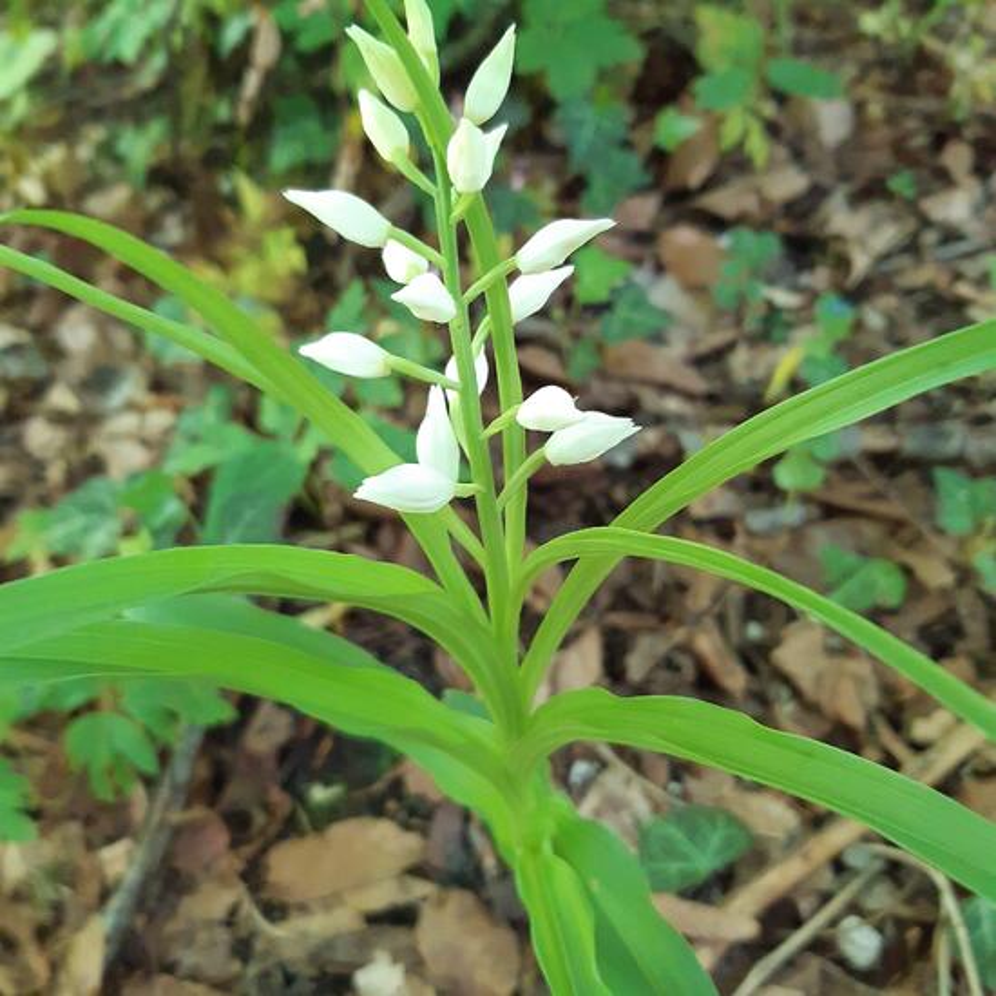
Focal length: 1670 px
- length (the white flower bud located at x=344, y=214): 2.1 centimetres.
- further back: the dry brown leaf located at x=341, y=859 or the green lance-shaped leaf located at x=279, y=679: The dry brown leaf.
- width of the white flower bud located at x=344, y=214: 0.7 centimetres.
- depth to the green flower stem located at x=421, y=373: 31.5 centimetres.
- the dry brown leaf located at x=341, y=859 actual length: 4.3 centimetres.
